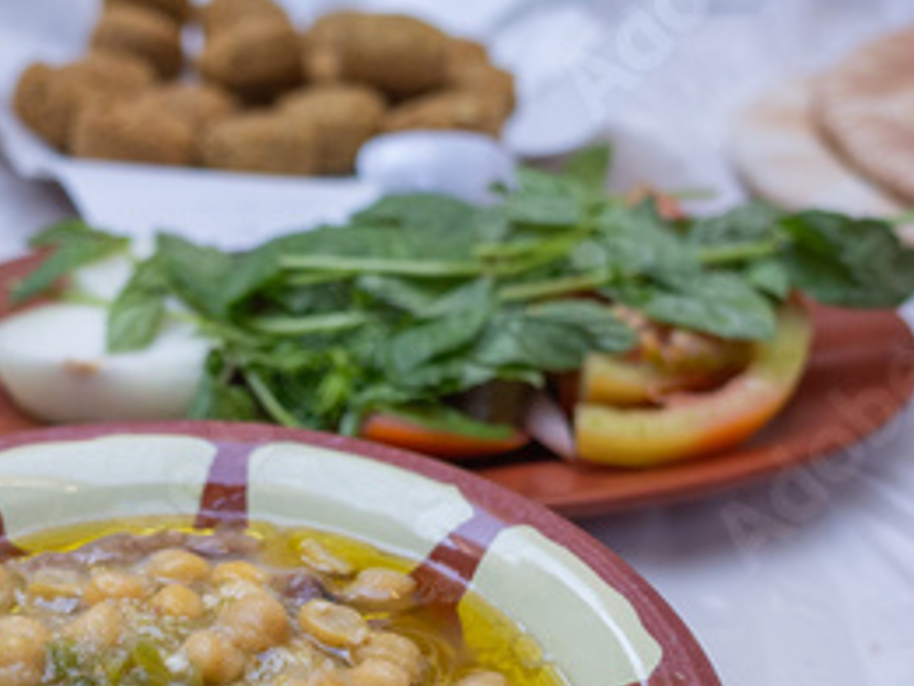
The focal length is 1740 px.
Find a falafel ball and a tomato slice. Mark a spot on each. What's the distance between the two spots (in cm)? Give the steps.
Falafel ball: at (376, 54), depth ≈ 53.8 cm
Tomato slice: at (702, 407), depth ≈ 38.9 cm
Difference across the image ≈ 13.7 cm
Depth difference = 53.8 - 38.9 = 14.9 cm
Straight-line distance = sqrt(difference across the image^2 + depth difference^2) = sqrt(13.7^2 + 14.9^2) = 20.2 cm
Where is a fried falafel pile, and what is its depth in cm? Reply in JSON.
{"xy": [250, 78], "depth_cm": 55.6}
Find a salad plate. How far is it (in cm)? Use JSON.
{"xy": [807, 425], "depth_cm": 40.3}
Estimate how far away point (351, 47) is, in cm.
54.4
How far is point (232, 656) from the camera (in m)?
0.307
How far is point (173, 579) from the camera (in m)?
0.322
